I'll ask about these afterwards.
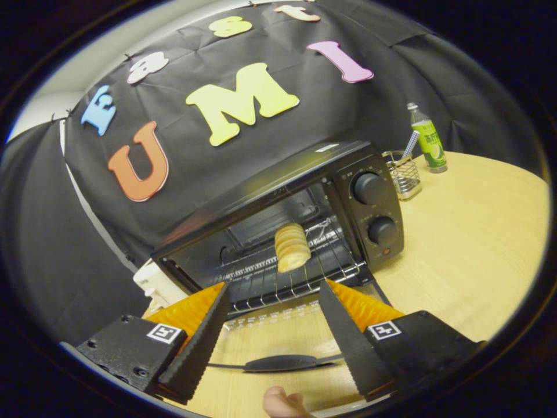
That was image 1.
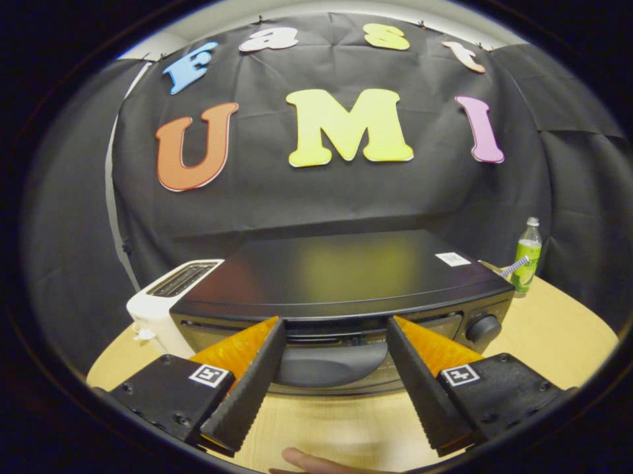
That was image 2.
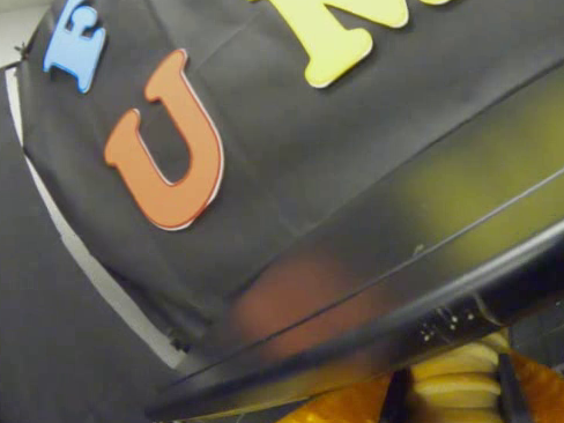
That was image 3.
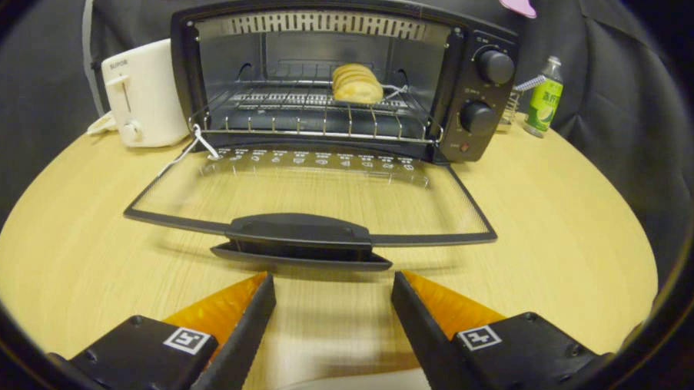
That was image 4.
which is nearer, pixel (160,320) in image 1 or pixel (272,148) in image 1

pixel (160,320) in image 1

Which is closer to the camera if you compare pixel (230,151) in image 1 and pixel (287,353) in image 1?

pixel (287,353) in image 1

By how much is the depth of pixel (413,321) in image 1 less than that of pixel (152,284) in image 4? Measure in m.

0.07 metres

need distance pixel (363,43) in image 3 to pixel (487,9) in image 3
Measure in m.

0.17 metres

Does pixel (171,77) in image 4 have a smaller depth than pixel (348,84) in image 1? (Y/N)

Y

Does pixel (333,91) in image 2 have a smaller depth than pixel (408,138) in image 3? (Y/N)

N

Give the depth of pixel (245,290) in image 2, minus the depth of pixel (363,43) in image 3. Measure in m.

-0.26 metres

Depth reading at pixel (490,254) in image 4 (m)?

0.18 metres

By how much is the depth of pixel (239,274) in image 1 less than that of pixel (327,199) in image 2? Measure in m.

0.22 metres

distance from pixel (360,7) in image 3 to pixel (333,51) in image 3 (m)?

0.08 metres

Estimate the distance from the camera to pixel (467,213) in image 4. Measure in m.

0.22 metres

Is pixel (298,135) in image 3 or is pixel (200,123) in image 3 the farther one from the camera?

pixel (200,123) in image 3

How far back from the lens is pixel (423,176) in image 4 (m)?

0.26 metres

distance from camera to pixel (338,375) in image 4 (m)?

0.10 metres

